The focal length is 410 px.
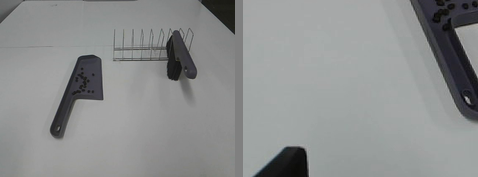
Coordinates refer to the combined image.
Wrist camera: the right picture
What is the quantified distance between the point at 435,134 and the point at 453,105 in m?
0.040

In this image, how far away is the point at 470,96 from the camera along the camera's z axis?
1.387 ft

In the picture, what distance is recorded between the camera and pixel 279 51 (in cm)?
49.4

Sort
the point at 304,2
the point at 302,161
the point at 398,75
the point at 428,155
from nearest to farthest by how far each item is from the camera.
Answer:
the point at 302,161 < the point at 428,155 < the point at 398,75 < the point at 304,2

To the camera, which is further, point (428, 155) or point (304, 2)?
point (304, 2)

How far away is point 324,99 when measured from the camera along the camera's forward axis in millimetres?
446

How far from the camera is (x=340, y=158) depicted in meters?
0.402

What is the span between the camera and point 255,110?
0.447 meters

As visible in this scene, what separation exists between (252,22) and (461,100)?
28.2 centimetres

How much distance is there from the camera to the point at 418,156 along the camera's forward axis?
0.392 metres

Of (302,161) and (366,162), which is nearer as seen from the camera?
(302,161)

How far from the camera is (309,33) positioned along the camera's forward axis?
0.508 m

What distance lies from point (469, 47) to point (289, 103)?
211 mm

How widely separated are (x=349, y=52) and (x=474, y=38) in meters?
0.148

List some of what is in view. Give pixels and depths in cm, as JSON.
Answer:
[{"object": "dustpan", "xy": [452, 8], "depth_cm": 50.6}]

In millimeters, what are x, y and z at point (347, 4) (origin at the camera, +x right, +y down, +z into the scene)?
(-17, -108, 532)

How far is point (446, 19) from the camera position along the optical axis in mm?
496

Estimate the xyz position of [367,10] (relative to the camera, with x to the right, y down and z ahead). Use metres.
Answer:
(0.008, -0.099, 0.522)
